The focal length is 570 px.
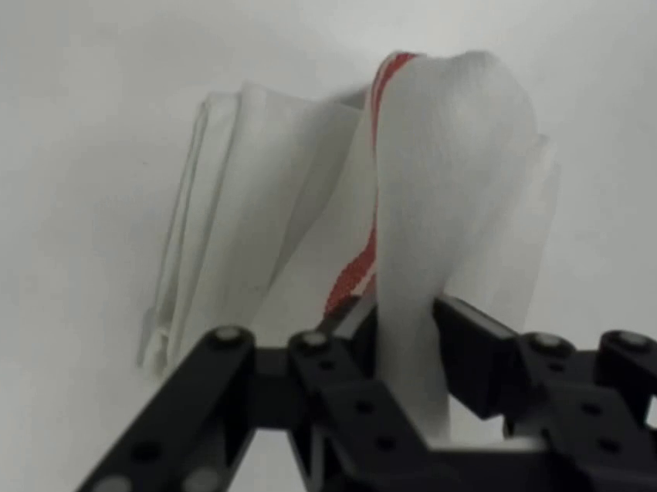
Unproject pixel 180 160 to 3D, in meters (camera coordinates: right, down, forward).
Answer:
(-0.067, -0.039, 0.253)

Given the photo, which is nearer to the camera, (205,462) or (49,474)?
(205,462)

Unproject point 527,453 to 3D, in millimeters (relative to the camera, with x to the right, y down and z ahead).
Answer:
(32, 34, 93)

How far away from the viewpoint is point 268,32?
0.25 metres

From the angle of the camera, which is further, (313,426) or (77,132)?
(77,132)

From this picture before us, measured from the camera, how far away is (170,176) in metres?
0.25

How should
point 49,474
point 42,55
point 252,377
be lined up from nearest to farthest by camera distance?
point 252,377 < point 42,55 < point 49,474

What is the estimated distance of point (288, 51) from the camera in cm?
25.0

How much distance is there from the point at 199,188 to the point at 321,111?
65 millimetres

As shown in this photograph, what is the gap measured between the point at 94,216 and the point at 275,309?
0.305ft

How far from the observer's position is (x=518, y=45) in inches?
10.14

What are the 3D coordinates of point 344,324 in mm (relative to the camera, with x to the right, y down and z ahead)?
(4, 20, 142)

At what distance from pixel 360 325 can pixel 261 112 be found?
0.465ft

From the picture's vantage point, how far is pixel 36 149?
24.7 centimetres

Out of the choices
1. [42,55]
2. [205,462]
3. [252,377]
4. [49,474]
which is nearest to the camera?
[205,462]

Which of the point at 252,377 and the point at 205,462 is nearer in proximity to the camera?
the point at 205,462

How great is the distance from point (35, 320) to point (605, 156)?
0.27 metres

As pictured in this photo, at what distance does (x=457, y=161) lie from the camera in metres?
0.14

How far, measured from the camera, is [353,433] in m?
0.09

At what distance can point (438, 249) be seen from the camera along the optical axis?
15.0 centimetres

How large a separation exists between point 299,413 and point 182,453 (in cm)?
3.8

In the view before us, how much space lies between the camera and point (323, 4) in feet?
0.82

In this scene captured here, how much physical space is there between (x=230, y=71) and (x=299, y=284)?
100mm
